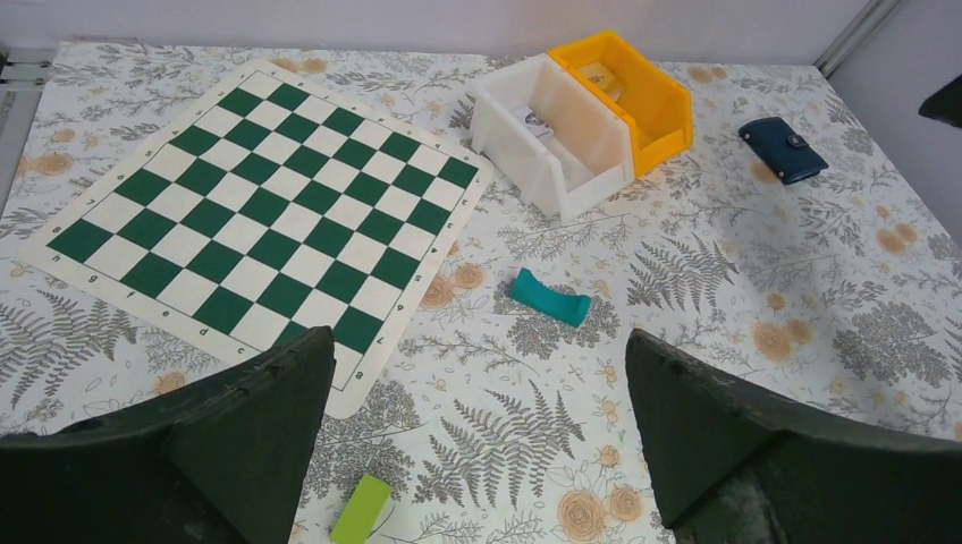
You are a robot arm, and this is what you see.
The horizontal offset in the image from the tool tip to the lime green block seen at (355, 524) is 3.6 inches to the left.
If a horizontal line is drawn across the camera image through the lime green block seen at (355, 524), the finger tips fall above it.
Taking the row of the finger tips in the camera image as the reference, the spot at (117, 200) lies above it.
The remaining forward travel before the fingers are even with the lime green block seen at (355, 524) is 0.3 inches.
